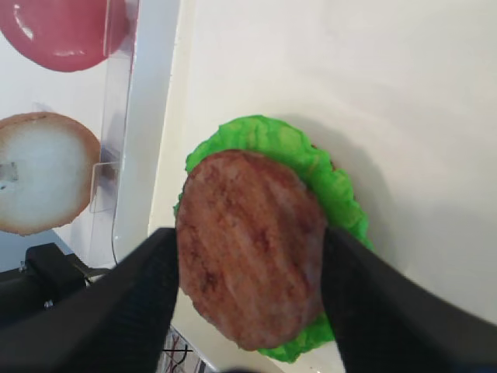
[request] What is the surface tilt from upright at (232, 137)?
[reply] ~88 deg.
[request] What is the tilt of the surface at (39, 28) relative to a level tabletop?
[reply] ~82 deg.
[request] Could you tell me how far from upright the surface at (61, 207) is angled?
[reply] ~1 deg.
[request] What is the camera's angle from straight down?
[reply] ~42 deg.
